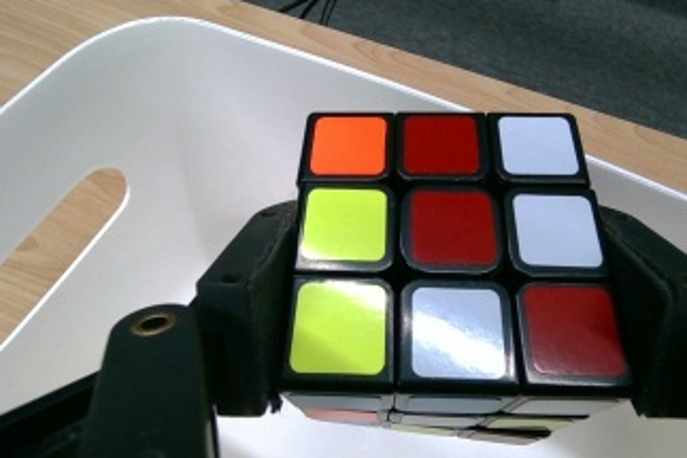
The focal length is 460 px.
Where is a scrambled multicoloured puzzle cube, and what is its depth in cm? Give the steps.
Pixel: (454, 341)
Opposite edges: (294, 277), (607, 277)
Apparent size = 607 − 294 = 313 px
Real size ≈ 5.7 cm
Depth = focal length × real size / apparent size = 460 × 5.7 / 313 = 8.4 cm
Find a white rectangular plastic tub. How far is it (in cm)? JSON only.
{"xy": [175, 103], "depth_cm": 18.3}
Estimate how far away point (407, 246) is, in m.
0.09
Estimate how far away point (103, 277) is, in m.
0.20
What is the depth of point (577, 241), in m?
0.09
